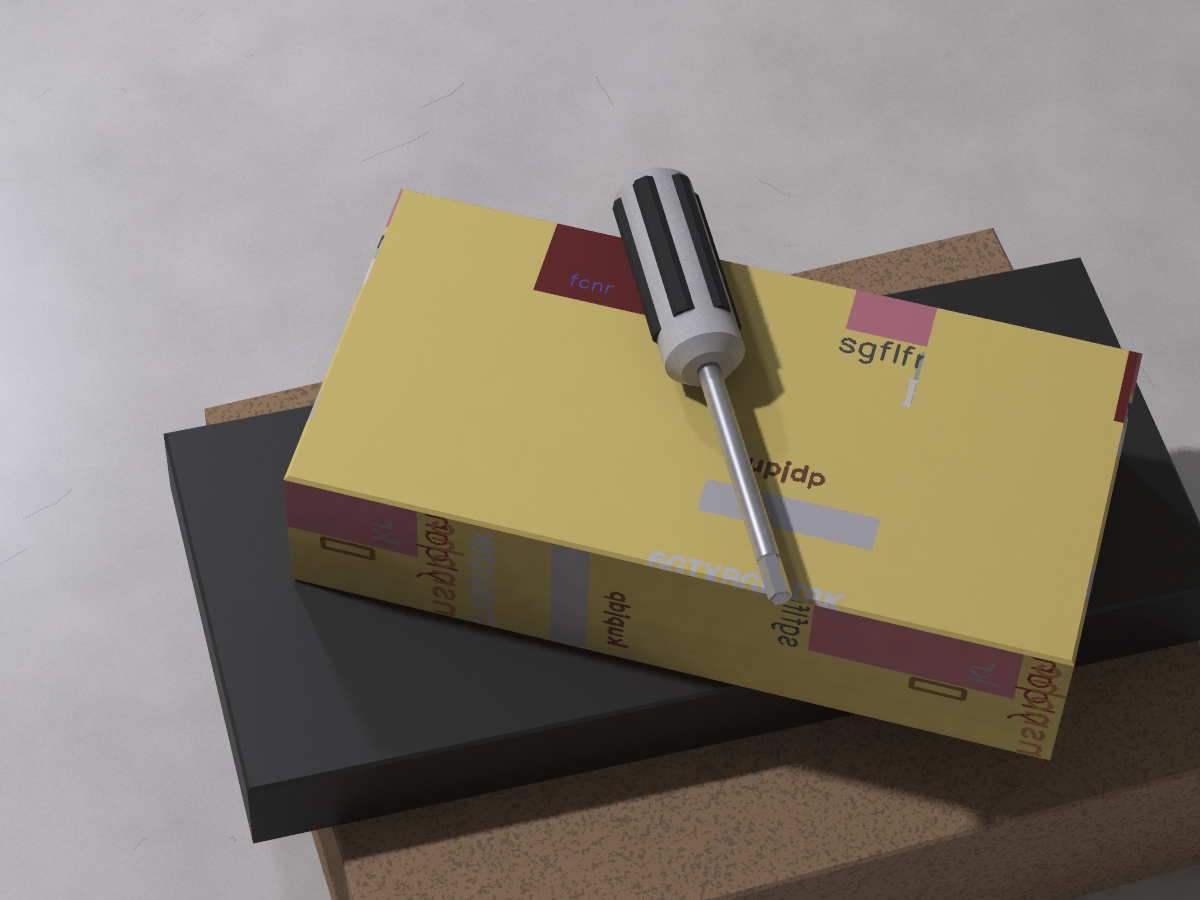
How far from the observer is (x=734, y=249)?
0.90 meters

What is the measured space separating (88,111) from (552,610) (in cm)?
26.6

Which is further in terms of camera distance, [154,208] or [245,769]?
[154,208]

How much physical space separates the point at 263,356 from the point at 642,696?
189 mm

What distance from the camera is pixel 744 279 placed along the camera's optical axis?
0.75m

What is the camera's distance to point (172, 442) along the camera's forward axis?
2.520ft

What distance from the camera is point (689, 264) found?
2.391 ft

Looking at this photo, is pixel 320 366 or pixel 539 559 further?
pixel 320 366

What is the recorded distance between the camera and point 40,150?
913 mm

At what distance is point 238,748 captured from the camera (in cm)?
72.1

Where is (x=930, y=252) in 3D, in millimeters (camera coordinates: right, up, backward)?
(83, 49, -838)

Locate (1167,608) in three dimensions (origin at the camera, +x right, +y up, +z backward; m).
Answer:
(0.128, -0.036, -0.754)

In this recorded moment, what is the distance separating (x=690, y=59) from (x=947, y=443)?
0.804ft

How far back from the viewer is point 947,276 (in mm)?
833

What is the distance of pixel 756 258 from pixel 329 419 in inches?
8.04

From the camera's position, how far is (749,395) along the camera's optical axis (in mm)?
731

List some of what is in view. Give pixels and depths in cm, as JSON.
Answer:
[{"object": "screwdriver", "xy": [695, 327], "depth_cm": 71.9}]

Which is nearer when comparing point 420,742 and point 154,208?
point 420,742
